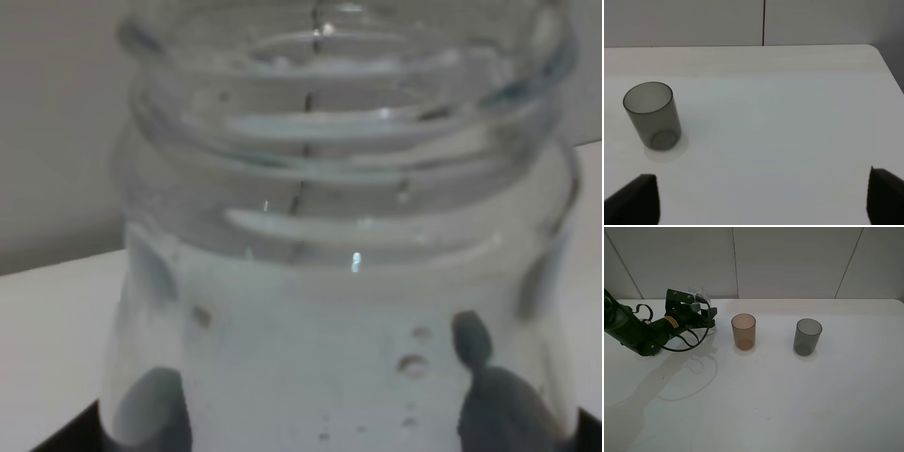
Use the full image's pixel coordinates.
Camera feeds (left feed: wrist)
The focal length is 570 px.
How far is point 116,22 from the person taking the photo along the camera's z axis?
0.267 metres

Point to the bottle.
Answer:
[348,235]
